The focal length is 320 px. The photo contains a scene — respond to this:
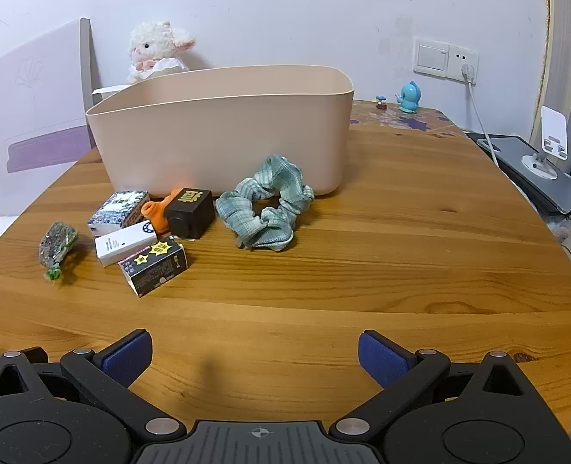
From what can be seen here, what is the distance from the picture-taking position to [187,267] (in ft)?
0.876

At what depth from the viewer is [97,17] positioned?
582 mm

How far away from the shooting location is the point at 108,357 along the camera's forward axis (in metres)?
0.088

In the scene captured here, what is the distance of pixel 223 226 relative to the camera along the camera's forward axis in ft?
1.033

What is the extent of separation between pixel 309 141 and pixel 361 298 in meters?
0.158

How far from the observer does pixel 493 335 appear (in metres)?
0.205

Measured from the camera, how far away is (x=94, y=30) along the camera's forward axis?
60.0 cm

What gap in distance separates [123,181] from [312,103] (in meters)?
0.226

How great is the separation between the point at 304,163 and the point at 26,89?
850mm

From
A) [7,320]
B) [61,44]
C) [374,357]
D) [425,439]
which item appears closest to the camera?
[425,439]

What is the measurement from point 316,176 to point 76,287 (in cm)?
26.2

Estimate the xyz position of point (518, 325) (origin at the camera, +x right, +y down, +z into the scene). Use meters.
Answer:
(0.196, 0.072, 0.209)

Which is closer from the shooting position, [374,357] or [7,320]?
[374,357]

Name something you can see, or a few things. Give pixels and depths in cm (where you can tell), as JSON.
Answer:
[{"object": "beige plastic bin", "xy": [227, 136], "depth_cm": 29.9}, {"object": "green plaid scrunchie", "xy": [266, 205]}, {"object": "round wooden table", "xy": [391, 257], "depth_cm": 27.6}]

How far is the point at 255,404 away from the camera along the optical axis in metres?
0.173

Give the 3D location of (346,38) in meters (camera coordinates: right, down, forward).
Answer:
(0.143, -0.440, 0.629)

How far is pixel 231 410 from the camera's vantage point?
0.169m

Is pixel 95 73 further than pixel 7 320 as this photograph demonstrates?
Yes
